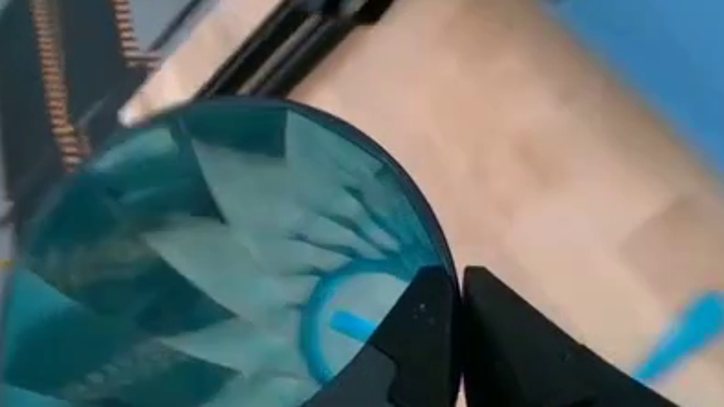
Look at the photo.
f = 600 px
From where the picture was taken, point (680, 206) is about 30 centimeters away.
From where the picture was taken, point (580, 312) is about 32 centimeters away.
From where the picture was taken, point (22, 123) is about 266 centimeters away.
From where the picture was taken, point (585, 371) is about 7 centimeters away.
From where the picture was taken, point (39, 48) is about 278 centimeters away.
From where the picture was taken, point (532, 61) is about 38 centimeters away.
